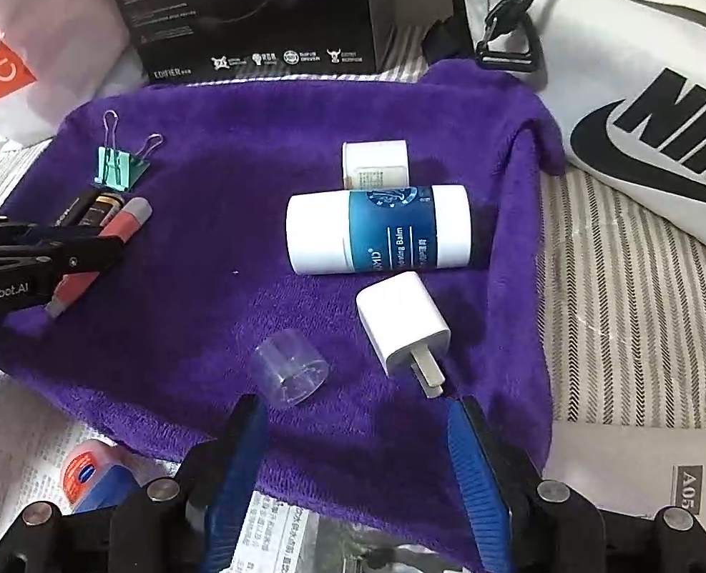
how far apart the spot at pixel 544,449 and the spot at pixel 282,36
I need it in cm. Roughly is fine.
31 cm.
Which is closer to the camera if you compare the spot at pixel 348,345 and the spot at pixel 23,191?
The spot at pixel 348,345.
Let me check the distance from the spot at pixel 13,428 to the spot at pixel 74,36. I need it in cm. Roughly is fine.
30 cm.
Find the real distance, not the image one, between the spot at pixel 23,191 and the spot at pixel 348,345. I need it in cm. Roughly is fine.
26 cm.
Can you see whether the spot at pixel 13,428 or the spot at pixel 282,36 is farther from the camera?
The spot at pixel 282,36.
